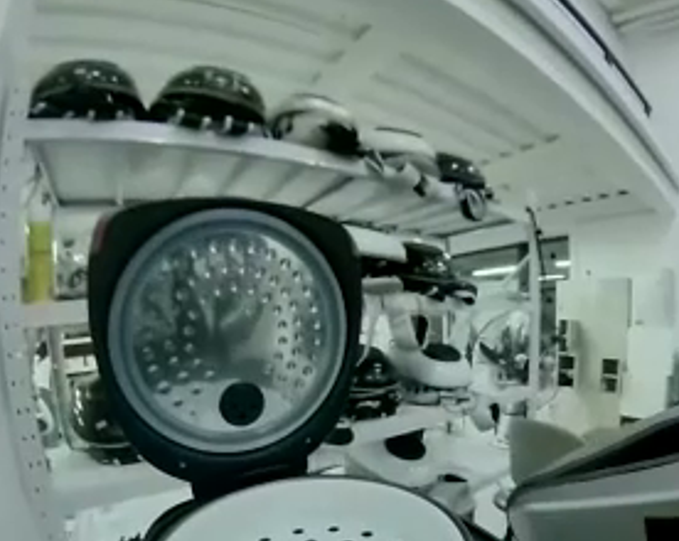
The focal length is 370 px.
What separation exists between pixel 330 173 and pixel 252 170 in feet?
0.795

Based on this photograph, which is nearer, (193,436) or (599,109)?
(193,436)

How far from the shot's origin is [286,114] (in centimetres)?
117.6

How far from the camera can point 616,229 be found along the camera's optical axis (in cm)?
401.4

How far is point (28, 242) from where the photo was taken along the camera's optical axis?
0.730 meters

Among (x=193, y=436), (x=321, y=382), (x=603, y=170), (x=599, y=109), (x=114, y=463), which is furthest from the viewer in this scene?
(x=603, y=170)

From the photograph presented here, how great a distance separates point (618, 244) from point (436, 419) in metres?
4.135

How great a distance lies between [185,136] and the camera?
0.917 m

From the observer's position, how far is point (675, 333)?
3227 mm

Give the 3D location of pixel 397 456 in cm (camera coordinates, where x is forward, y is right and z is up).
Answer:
(132.0, 22.8, -72.2)

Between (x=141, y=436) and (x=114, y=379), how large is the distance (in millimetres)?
57

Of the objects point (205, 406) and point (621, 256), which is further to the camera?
point (621, 256)

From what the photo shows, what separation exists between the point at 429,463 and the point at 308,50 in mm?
2241

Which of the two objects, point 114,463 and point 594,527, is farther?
point 114,463

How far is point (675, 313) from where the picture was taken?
3277mm

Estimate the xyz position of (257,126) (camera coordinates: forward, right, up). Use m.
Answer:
(1.007, -0.214, 0.384)

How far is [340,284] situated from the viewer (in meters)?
0.391

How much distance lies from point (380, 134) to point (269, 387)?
115.1 cm

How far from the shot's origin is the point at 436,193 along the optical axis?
1303mm

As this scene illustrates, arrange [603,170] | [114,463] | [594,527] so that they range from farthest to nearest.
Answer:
[603,170]
[114,463]
[594,527]

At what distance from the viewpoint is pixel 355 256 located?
0.395m

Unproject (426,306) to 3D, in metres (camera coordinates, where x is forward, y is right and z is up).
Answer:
(1.260, 0.298, -0.115)

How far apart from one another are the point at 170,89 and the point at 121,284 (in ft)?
2.776
